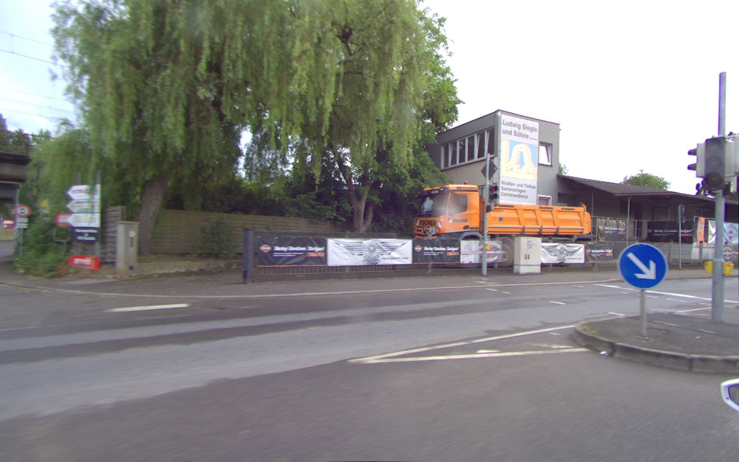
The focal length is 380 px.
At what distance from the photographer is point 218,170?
18.6 m

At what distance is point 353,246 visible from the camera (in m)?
11.7

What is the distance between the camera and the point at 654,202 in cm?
2879

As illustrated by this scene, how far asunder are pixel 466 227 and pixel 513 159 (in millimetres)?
8910

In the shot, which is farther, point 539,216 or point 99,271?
point 539,216

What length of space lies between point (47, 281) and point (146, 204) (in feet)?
12.9

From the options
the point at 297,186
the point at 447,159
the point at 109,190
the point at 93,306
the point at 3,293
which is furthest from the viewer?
the point at 447,159

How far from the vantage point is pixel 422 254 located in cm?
1291

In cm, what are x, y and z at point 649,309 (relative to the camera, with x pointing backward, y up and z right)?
(-840, -161, 613)

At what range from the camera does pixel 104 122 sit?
1078 centimetres

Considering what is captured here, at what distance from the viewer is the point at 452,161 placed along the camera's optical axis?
1093 inches

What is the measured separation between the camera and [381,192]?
24.3m

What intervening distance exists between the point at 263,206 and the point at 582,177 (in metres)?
19.4

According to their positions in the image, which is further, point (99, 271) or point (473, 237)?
point (473, 237)

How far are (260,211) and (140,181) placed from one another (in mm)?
7128

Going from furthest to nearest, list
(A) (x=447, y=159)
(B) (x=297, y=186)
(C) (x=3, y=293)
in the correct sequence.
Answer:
(A) (x=447, y=159) > (B) (x=297, y=186) > (C) (x=3, y=293)

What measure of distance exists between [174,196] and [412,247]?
12.9 m

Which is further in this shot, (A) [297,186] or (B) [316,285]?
(A) [297,186]

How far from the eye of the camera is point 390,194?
1045 inches

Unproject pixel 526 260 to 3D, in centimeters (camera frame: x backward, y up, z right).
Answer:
(-1474, -101, 601)

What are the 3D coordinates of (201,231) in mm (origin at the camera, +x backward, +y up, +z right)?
(-16906, 116, -7620)

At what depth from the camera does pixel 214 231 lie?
15723 millimetres

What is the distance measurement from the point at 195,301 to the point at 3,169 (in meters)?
20.2
